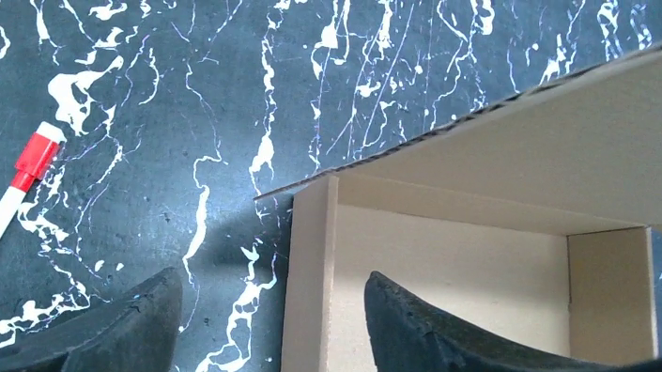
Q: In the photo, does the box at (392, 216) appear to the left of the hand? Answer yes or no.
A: No
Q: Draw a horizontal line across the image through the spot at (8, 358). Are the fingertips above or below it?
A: Above
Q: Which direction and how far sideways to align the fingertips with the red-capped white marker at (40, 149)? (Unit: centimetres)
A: 13.3 centimetres to the left
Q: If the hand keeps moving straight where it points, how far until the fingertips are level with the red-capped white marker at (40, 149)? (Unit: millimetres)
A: About 100 millimetres
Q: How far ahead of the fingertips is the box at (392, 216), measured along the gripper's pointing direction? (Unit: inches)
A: About 4.7 inches
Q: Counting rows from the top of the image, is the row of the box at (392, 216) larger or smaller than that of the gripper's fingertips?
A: Smaller
